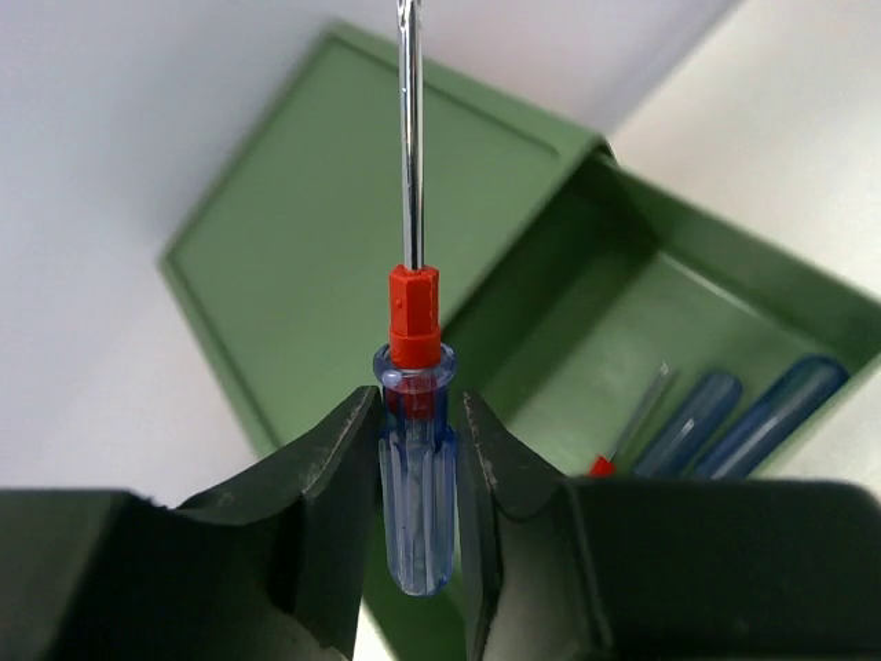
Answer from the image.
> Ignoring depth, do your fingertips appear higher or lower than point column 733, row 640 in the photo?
higher
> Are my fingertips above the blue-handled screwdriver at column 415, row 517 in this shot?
yes
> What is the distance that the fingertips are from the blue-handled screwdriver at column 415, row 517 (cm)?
3.1 cm
